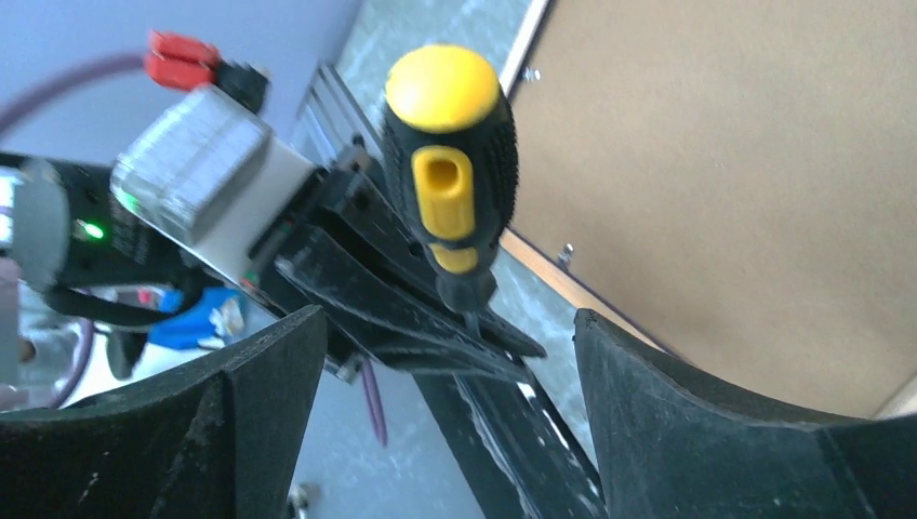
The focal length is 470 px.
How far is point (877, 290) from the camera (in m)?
0.221
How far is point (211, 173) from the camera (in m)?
0.139
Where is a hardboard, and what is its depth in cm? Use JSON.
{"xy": [717, 114], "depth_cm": 27.4}
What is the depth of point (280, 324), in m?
0.123
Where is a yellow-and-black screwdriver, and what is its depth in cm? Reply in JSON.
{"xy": [450, 154], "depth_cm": 8.8}
